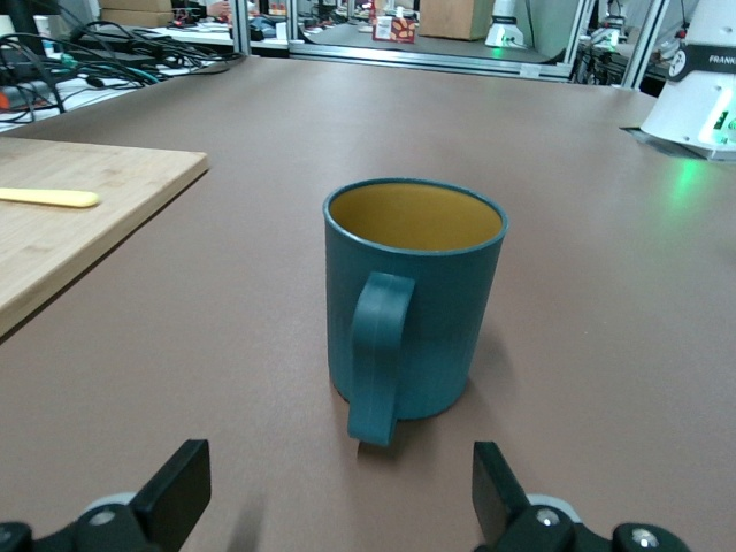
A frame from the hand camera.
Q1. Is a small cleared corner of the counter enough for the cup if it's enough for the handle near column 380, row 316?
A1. no

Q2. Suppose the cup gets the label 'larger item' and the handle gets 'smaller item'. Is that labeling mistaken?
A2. no

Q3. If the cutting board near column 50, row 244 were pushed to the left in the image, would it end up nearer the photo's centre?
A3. no

